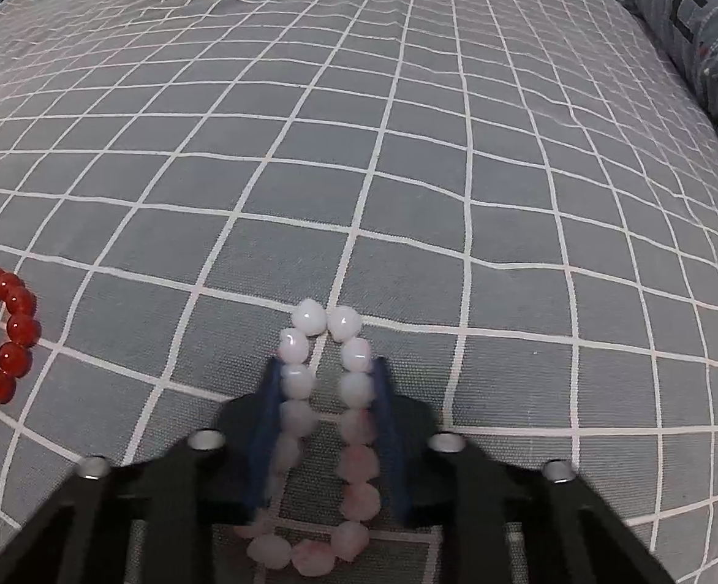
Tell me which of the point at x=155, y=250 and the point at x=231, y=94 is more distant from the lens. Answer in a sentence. Looking at the point at x=155, y=250 and the point at x=231, y=94, the one further back is the point at x=231, y=94.
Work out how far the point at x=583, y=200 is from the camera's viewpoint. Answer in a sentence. The camera's distance to the point at x=583, y=200 comes out to 0.185 meters.
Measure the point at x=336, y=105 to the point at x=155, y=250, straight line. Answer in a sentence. The distance from the point at x=336, y=105 to the point at x=155, y=250 is 0.132 meters.
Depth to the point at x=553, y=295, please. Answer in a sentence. The camera's distance to the point at x=553, y=295 comes out to 0.146 meters.
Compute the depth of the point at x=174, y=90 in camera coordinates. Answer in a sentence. Relative to the camera, the point at x=174, y=90 sits at a depth of 0.201 meters.
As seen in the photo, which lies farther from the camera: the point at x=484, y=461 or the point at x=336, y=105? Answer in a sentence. Measured from the camera, the farther of the point at x=484, y=461 and the point at x=336, y=105 is the point at x=336, y=105.
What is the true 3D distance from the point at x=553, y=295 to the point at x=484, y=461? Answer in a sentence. The direct distance between the point at x=553, y=295 and the point at x=484, y=461 works out to 0.098 meters.
